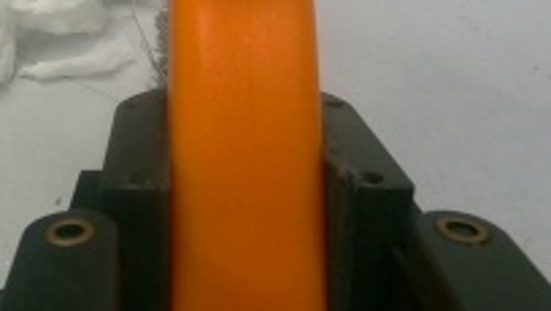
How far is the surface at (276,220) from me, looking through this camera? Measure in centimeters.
8.1 cm
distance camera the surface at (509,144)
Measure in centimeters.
19.4 cm
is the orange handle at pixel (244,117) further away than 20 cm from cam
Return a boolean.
false
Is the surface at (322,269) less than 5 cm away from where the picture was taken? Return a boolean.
false
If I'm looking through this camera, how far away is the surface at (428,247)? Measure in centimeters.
7.1 cm
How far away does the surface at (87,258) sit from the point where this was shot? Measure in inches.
2.5 in
